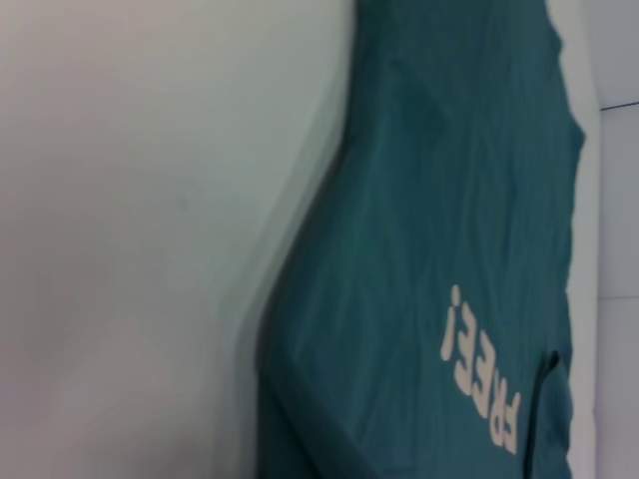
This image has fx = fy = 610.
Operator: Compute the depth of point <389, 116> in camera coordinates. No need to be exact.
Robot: 29 cm, roughly.
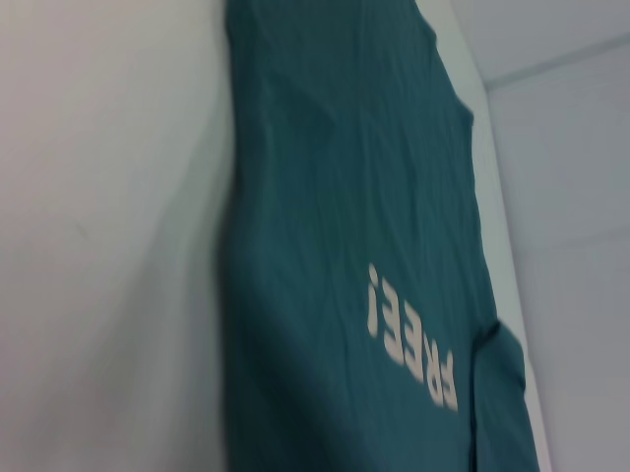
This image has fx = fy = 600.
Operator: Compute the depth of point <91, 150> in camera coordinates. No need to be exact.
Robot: 19 cm, roughly.
